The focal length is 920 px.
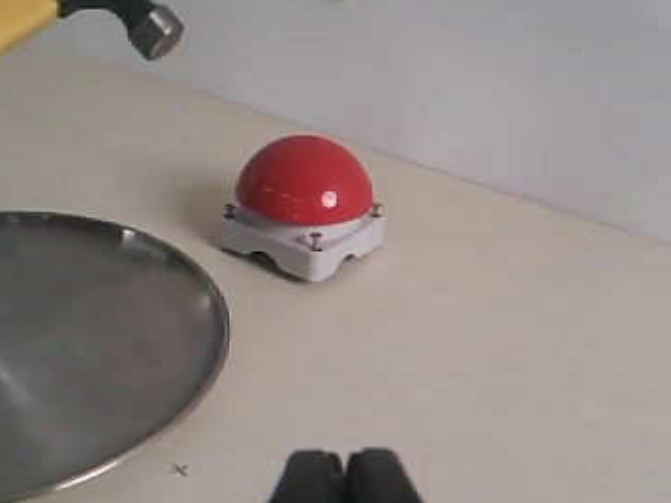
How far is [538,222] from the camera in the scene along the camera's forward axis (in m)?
0.70

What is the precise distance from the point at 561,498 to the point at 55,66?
67.5 centimetres

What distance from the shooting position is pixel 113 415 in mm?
472

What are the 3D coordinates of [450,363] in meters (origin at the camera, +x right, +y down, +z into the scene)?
(0.067, 0.065, 0.536)

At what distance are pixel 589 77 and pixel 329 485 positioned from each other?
60.3 centimetres

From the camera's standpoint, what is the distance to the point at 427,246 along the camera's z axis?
2.151ft

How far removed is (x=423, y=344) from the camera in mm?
551

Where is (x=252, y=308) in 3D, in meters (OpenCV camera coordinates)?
(-0.051, 0.035, 0.572)

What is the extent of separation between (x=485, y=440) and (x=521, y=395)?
0.153ft

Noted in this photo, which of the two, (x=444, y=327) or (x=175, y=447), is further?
(x=444, y=327)

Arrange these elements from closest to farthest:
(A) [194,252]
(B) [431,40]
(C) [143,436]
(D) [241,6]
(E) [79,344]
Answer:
(C) [143,436], (E) [79,344], (A) [194,252], (B) [431,40], (D) [241,6]

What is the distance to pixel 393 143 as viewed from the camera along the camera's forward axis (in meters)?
0.79

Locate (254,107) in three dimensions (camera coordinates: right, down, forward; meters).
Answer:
(-0.075, -0.133, 0.856)

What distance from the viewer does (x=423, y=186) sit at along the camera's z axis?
2.427 feet

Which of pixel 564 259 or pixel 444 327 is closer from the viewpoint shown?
pixel 444 327

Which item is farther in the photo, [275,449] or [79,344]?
[79,344]

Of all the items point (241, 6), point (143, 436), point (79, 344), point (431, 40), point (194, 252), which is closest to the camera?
point (143, 436)

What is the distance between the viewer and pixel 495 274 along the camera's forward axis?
62.9cm

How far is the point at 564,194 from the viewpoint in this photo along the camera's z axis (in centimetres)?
71.1

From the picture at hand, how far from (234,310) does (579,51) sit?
306 mm

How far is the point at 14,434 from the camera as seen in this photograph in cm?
45.5

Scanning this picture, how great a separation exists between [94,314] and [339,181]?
17.1 cm

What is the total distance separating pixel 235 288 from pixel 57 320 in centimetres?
11.1
